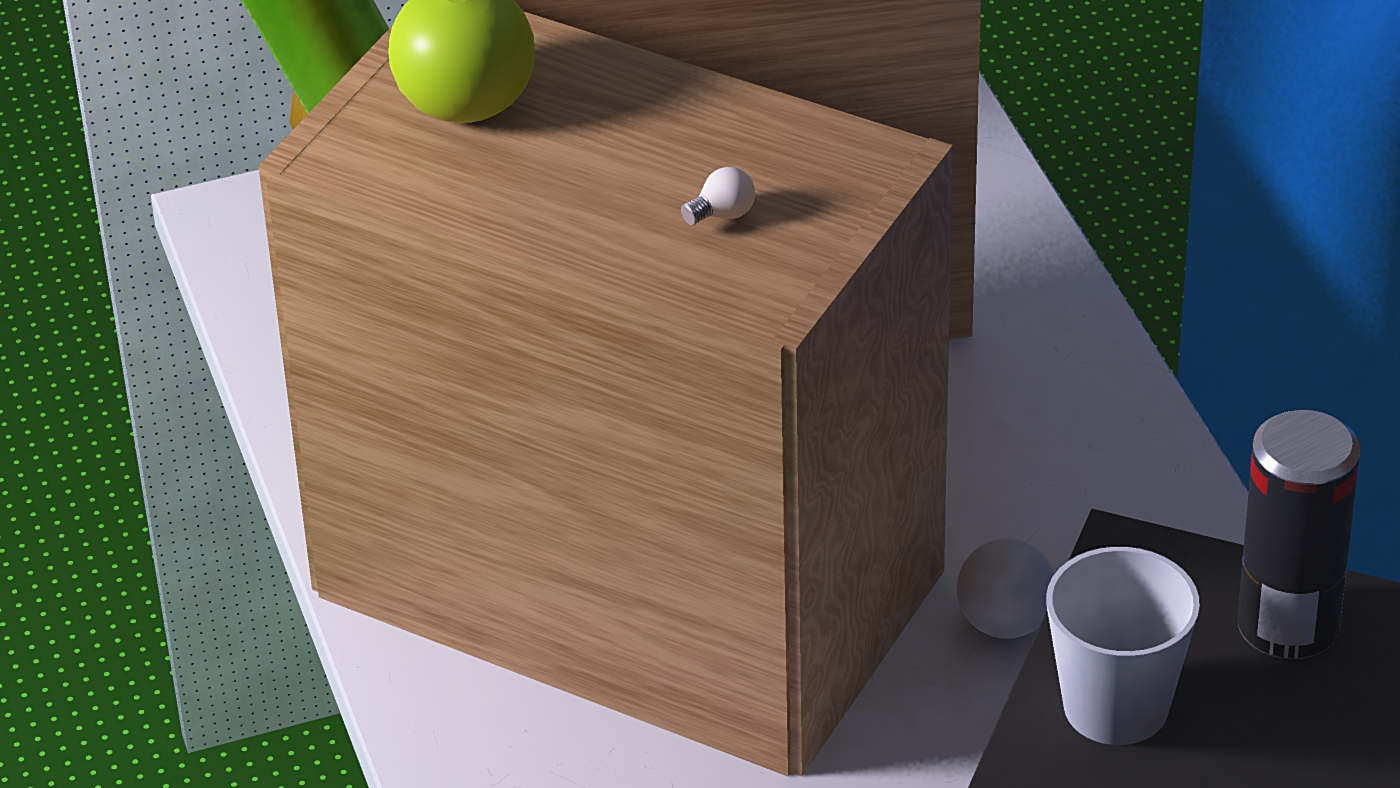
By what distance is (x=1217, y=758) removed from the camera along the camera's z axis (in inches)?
82.50

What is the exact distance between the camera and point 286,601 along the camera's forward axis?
3226 millimetres

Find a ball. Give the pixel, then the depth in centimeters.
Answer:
(1005, 588), 232.3 centimeters

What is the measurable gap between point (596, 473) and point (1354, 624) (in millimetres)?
406

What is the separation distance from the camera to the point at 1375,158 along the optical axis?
2.66 meters

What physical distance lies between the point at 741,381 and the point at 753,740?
26.7 cm

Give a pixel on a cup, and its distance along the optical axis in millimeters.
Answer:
[1120,640], 2128 millimeters

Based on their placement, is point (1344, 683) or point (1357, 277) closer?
point (1344, 683)

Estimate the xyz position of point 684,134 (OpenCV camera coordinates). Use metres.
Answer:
(-0.008, -0.138, 2.201)

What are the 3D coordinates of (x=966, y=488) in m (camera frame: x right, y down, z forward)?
(0.158, 0.056, 2.453)

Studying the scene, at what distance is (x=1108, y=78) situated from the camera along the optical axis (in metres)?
3.90

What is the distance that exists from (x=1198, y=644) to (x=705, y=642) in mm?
273

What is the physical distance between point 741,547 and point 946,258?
19.6 centimetres

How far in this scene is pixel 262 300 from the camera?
8.511 ft

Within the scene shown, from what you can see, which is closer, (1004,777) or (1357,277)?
(1004,777)

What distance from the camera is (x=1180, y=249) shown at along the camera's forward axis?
3.72 metres

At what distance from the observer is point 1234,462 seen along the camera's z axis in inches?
120.02

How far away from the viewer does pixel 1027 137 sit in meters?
3.84

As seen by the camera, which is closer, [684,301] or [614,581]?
[684,301]
